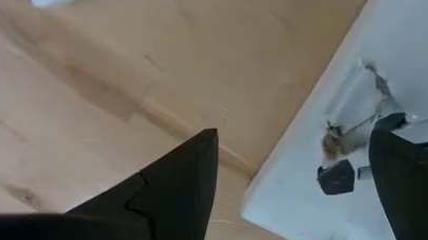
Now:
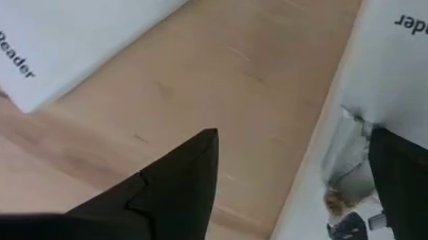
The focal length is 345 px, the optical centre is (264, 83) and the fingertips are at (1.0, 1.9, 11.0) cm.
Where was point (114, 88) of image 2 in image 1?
[132, 2]
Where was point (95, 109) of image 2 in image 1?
[108, 21]
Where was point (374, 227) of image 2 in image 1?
[362, 177]
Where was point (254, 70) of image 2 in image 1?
[278, 9]
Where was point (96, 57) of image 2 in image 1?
out of view
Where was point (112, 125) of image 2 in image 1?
[122, 41]
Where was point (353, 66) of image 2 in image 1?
[377, 17]
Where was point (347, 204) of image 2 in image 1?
[342, 150]
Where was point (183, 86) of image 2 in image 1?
[204, 13]
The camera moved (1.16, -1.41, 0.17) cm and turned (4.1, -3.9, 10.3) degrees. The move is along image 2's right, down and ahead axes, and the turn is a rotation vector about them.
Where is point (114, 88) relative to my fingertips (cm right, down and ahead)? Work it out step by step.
Match in image 1: (132, 2)
Lens distortion: small
Corrected for the turn = (132, 2) rotated by (-4.1, 3.9, -10.3) degrees = (150, 51)
Parallax in y = 51 − 88 = -37 px
Pixels from centre = 51 − 83 = -32 px
Depth = (focal length × move down − pixels from centre × move ahead) ÷ parallax = (345 × (-1.41) − (-32) × 0.17) ÷ (-37) = (-486.45 − (-5.44)) ÷ (-37) = -481.01 ÷ (-37) = 13.0 cm
Right of the camera = (x − centre x) × depth ÷ focal length = (114 − 264) × 13.0 ÷ 345 = -5.7 cm
Down from the camera = (y − centre y) × depth ÷ focal length = (88 − 83) × 13.0 ÷ 345 = 0.2 cm
From the fingertips = (right, down, depth) − fingertips = (-5.7, 0.2, 13.0) − (1.0, 1.9, 11.0) = (-6.7, -1.7, 2.0) cm
Between the fingers? no
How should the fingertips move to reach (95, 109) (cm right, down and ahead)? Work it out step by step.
Match in image 1: (108, 21)
Lens distortion: small
Corrected for the turn = (108, 21) rotated by (-4.1, 3.9, -10.3) degrees = (130, 73)
Parallax in y = 73 − 109 = -36 px
Pixels from centre = 73 − 83 = -10 px
Depth = (focal length × move down − pixels from centre × move ahead) ÷ parallax = (345 × (-1.41) − (-10) × 0.17) ÷ (-36) = (-486.45 − (-1.7)) ÷ (-36) = -484.75 ÷ (-36) = 13.5 cm
Right of the camera = (x − centre x) × depth ÷ focal length = (95 − 264) × 13.5 ÷ 345 = -6.6 cm
Down from the camera = (y − centre y) × depth ÷ focal length = (109 − 83) × 13.5 ÷ 345 = 1.0 cm
From the fingertips = (right, down, depth) − fingertips = (-6.6, 1.0, 13.5) − (1.0, 1.9, 11.0) = (-7.6, -0.9, 2.5) cm
Between the fingers? no
